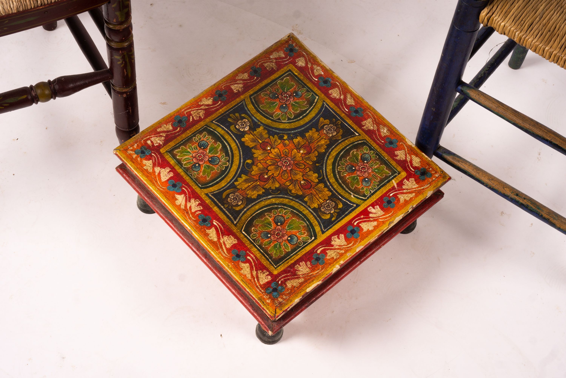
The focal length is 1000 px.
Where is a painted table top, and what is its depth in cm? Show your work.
Position in the image: (282, 172)
Edges: (116, 149), (438, 188)
Apparent size = sqrt((438 - 116)**2 + (188 - 149)**2) = 324 px
Actual size ~ 54.0 cm
Distance = focal length * actual size / apparent size = 1000 * 54.0 / 324 = 166.7 cm
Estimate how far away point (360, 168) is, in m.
1.675
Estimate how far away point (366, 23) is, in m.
2.107
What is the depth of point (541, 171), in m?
1.964
